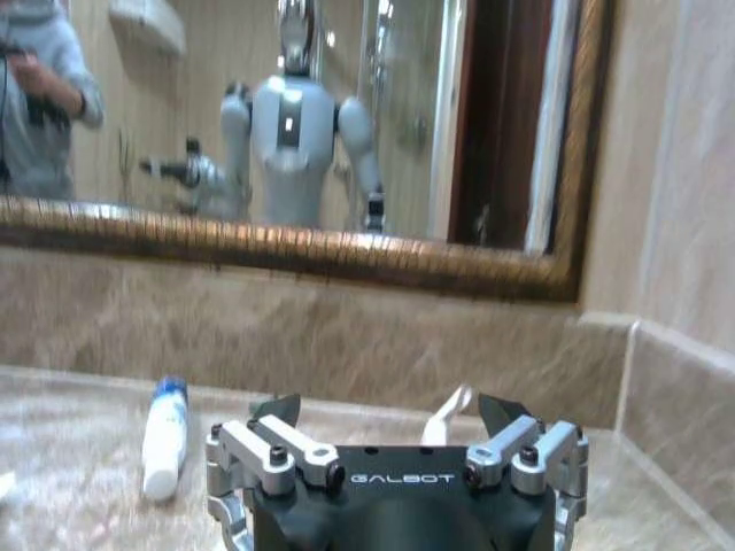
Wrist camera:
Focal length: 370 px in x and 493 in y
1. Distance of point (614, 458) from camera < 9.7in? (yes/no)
no
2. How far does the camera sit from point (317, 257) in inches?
19.2in
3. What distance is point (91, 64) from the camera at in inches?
18.6in
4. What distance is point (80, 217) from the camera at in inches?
18.7in
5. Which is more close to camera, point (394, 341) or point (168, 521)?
point (168, 521)
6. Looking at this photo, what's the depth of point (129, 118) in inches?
19.2in
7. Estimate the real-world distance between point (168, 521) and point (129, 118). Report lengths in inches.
15.2in
